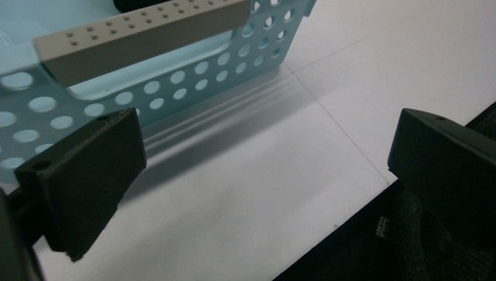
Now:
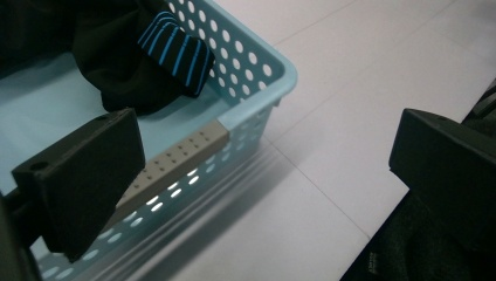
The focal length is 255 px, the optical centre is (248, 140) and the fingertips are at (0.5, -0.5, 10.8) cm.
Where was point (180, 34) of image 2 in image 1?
out of view
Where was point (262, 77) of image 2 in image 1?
out of view
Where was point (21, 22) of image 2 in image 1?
out of view
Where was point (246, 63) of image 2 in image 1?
out of view
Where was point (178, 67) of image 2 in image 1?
out of view
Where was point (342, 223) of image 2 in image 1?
[360, 163]
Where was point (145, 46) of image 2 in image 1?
out of view
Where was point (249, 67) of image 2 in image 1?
out of view
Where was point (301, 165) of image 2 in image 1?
[322, 99]
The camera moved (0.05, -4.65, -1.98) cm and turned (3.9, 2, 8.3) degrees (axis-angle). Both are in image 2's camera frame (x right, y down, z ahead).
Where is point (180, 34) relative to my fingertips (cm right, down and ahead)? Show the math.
In image 1: out of view, so can't triangulate
Depth ≈ 19.2 cm
Right of the camera = (x − centre x) × depth ÷ focal length = (180 − 248) × 19.2 ÷ 255 = -5.1 cm
Down from the camera = (y − centre y) × depth ÷ focal length = (34 − 140) × 19.2 ÷ 255 = -8.0 cm
Offset = (right, down, depth) − fingertips = (-5.1, -8.0, 19.2) − (0.5, -0.5, 10.8) = (-5.6, -7.5, 8.4) cm
Would closing now pinch that exact spot? no
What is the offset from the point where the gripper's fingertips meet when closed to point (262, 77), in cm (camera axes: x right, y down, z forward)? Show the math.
In image 1: out of view, so can't triangulate
Depth ≈ 18.0 cm
Right of the camera = (x − centre x) × depth ÷ focal length = (262 − 248) × 18.0 ÷ 255 = 1.0 cm
Down from the camera = (y − centre y) × depth ÷ focal length = (77 − 140) × 18.0 ÷ 255 = -4.4 cm
Offset = (right, down, depth) − fingertips = (1.0, -4.4, 18.0) − (0.5, -0.5, 10.8) = (0.5, -3.9, 7.2) cm
Would closing now pinch that exact spot? no
